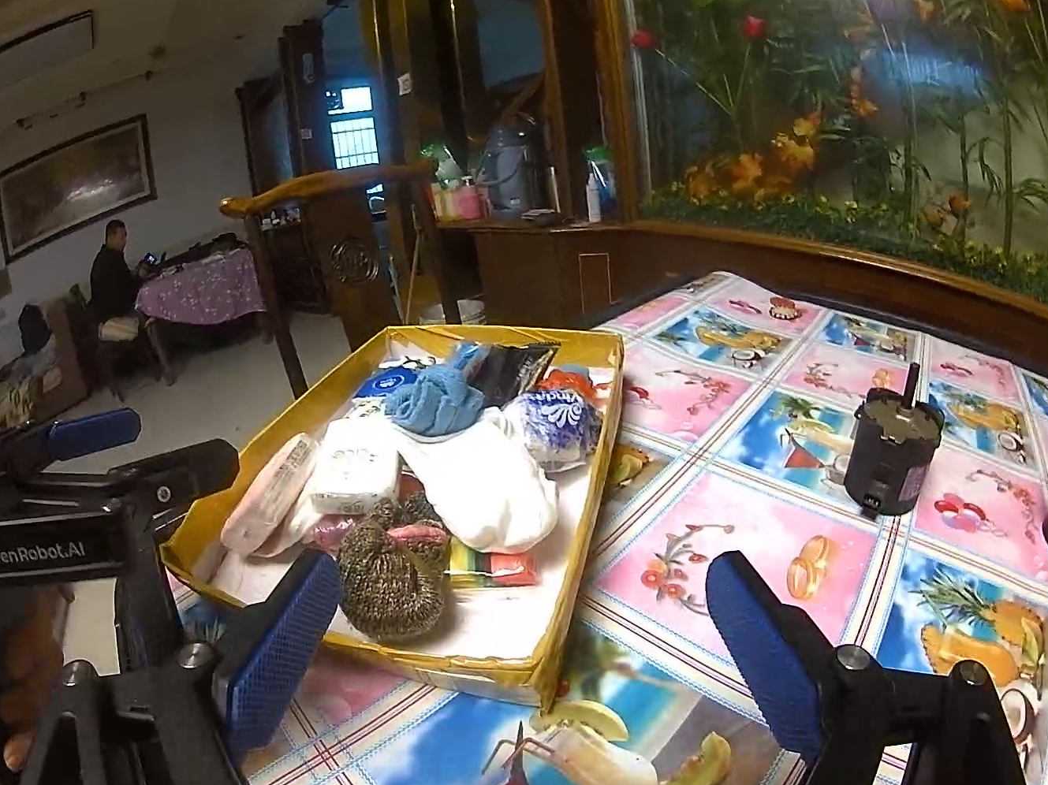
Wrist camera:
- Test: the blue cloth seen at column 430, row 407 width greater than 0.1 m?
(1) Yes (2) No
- 2
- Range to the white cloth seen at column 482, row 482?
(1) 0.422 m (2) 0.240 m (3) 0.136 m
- 2
